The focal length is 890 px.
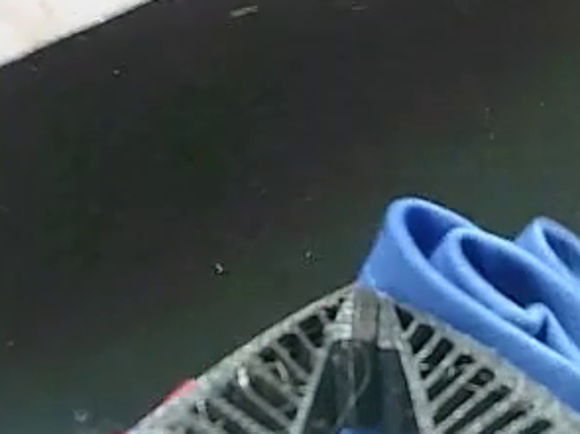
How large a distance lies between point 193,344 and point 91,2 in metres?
0.13

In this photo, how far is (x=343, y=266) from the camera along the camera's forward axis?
0.22 meters

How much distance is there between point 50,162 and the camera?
0.26m

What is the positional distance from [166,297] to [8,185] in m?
0.07

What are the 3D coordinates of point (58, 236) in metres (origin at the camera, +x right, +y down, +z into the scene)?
(-0.060, 0.005, 0.245)

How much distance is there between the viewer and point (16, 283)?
0.24m

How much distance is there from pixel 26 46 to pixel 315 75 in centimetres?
9.5

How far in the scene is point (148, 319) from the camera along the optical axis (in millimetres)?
223

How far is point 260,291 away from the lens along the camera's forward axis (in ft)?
0.72

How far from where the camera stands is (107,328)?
0.22m

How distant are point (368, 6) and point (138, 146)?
0.08m

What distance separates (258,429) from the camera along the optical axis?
0.334ft

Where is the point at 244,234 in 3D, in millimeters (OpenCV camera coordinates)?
(-11, 4, 232)

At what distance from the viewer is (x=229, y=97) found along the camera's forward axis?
26.4 centimetres

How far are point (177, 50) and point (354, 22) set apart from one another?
0.182 feet

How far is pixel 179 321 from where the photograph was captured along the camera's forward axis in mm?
220

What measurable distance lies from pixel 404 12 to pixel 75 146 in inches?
4.12

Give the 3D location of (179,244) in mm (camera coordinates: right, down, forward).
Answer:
(-28, 7, 235)
